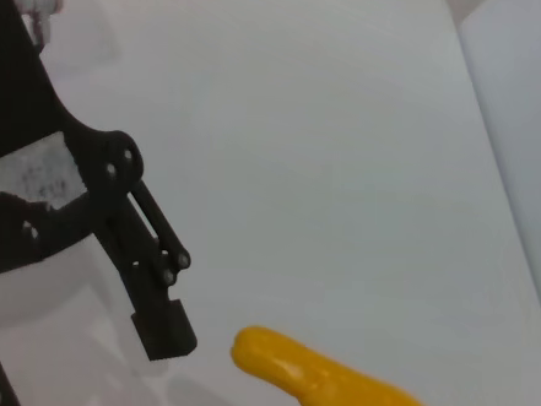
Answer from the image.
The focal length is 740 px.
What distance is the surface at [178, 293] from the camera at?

Depth: 13.3 inches.

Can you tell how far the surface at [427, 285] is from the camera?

Estimated at 17.1 inches.

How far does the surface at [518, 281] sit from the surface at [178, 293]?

It comes to 9.9 inches.

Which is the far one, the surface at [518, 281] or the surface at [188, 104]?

My answer is the surface at [518, 281].

